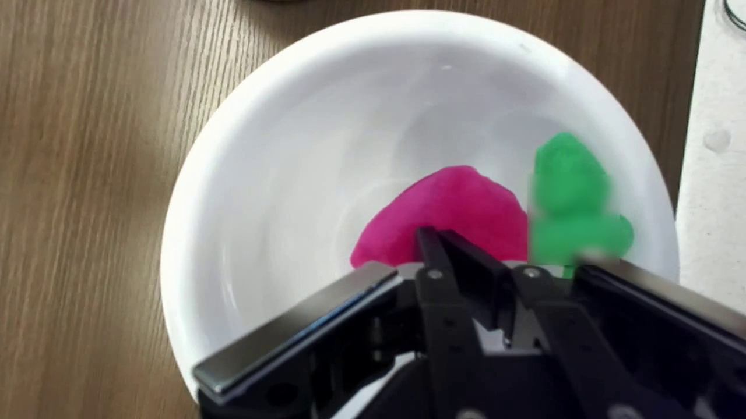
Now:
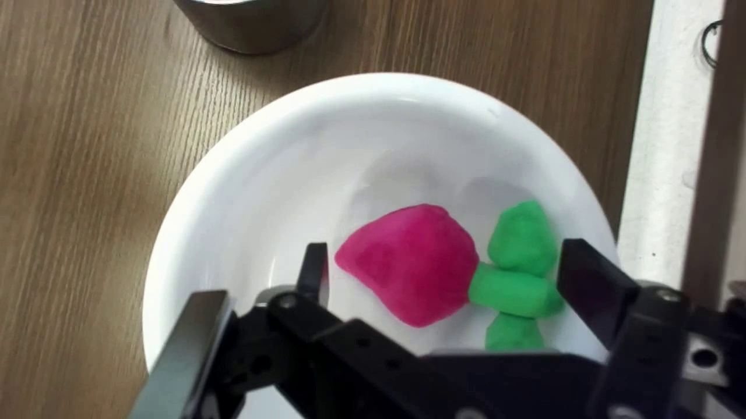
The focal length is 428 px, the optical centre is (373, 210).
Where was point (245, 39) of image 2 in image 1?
out of view
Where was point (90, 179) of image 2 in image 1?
[120, 141]
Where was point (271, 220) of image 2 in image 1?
[314, 178]
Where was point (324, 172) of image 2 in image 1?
[368, 124]
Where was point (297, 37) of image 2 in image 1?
out of view
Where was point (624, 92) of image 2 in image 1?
[684, 29]
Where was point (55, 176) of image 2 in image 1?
[83, 139]
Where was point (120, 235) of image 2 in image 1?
[156, 199]
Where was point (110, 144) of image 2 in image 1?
[139, 103]
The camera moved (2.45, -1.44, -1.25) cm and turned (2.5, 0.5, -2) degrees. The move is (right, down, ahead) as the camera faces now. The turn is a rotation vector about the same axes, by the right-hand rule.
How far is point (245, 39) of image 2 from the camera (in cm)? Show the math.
Match in image 1: out of view, so can't triangulate
Depth ≈ 22.3 cm
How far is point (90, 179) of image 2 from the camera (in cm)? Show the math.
Match in image 1: (120, 141)
Lens distortion: small
With the camera's turn undone = (120, 141) rotated by (-2.5, -0.5, 2) degrees = (119, 151)
Disparity in x = 119 − 90 = 29 px
Pixels from centre = 119 − 373 = -254 px
Depth = (focal length × move right − pixels from centre × move ahead) ÷ disparity = (428 × 2.45 − (-254) × (-1.25)) ÷ 29 = (1048.6 − 317.5) ÷ 29 = 731.1 ÷ 29 = 25.2 cm
